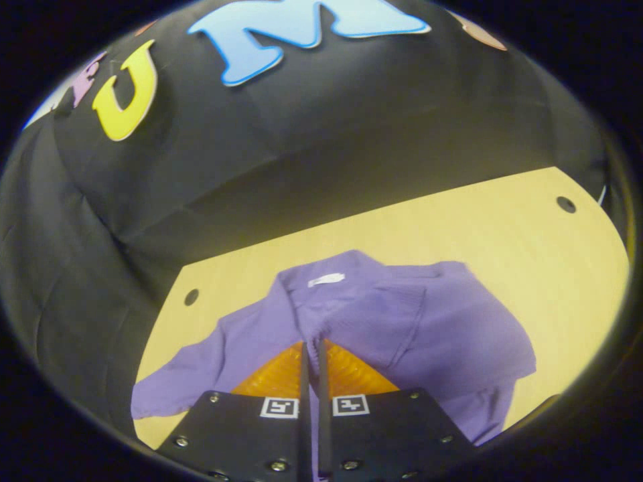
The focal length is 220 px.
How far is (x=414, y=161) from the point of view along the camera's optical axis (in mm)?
309

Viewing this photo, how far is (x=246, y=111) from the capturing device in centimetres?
26.9

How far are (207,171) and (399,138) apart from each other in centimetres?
33.7

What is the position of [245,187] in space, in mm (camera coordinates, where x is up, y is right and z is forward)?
(109, -135, 357)

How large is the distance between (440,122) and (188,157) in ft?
1.462

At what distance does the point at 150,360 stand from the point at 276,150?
0.449 m

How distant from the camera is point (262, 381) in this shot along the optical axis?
0.082m

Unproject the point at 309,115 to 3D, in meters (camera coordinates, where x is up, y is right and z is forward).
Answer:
(0.215, -0.015, 0.274)

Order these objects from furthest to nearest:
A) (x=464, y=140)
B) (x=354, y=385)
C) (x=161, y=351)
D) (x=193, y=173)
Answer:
(x=193, y=173), (x=464, y=140), (x=161, y=351), (x=354, y=385)

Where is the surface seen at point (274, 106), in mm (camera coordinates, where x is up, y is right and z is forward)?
(236, -69, 265)

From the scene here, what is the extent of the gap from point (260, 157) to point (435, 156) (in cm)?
29.2

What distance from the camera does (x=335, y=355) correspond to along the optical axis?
11.5 cm

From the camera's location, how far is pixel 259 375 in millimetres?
88

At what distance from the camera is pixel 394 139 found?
29.0 centimetres

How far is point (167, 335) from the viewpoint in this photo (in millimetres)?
254

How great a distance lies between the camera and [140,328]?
50.7cm

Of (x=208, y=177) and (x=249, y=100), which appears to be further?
(x=208, y=177)

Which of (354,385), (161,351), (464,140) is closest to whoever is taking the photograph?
(354,385)

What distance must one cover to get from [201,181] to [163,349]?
34.7cm

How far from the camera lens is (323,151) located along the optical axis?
0.312 meters

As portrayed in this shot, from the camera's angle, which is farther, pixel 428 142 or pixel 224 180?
pixel 224 180

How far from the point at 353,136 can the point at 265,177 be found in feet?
0.540

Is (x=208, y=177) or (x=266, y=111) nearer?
(x=266, y=111)
